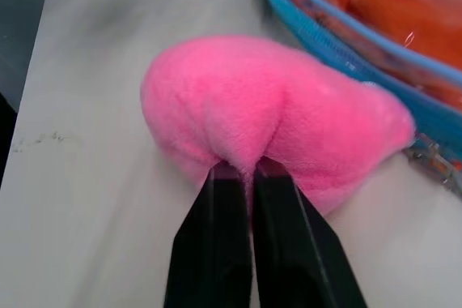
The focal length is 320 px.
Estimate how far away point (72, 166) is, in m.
0.171
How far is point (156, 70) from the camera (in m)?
0.107
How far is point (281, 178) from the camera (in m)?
0.075
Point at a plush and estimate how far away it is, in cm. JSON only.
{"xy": [235, 99], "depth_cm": 9.0}
